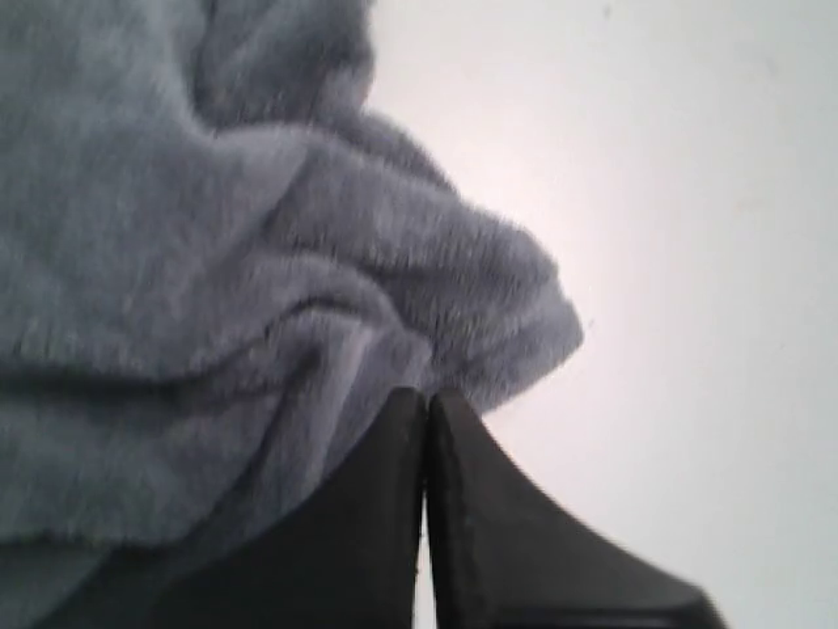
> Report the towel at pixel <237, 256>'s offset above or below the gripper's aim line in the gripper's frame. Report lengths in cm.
Up by 1.9 cm.
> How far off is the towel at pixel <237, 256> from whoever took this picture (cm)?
17.9 cm.
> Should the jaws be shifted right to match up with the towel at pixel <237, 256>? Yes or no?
No.
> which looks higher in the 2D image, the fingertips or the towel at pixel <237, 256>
The towel at pixel <237, 256>.
